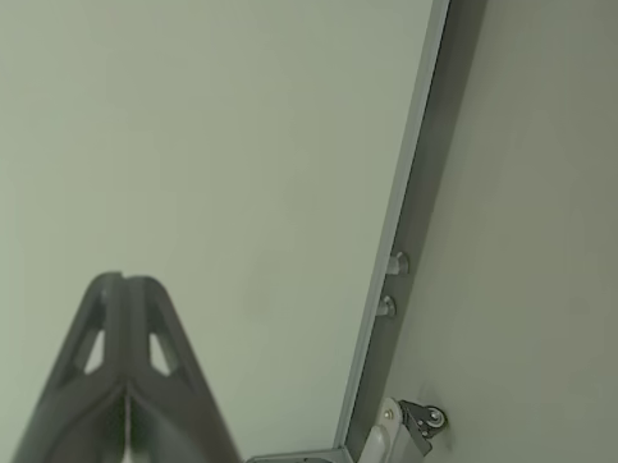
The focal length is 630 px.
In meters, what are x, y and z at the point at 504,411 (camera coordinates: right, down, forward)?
(0.232, 0.226, 0.889)

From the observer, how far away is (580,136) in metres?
0.751

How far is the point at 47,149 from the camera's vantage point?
732mm

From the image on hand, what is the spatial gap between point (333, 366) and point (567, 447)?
37.2cm

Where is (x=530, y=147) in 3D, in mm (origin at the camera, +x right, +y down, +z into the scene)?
(236, -93, 817)

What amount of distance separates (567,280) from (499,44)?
28.9 cm

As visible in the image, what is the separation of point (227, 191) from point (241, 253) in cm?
10.5

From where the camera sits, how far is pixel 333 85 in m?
0.824

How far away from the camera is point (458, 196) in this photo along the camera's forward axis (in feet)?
3.115

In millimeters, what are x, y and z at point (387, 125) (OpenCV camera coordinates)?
(91, -134, 878)

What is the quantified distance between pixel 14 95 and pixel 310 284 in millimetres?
508

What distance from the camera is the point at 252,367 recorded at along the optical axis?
1.029 m

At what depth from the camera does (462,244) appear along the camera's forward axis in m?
0.944

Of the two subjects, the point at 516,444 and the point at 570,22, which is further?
the point at 516,444

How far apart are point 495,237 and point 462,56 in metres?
0.238

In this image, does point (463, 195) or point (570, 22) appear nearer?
point (570, 22)

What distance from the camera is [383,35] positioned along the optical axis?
81.3cm

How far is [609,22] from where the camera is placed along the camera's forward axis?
0.709 m

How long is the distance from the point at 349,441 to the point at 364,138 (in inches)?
23.51

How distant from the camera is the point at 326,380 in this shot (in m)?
1.090

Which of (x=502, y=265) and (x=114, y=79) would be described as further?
(x=502, y=265)
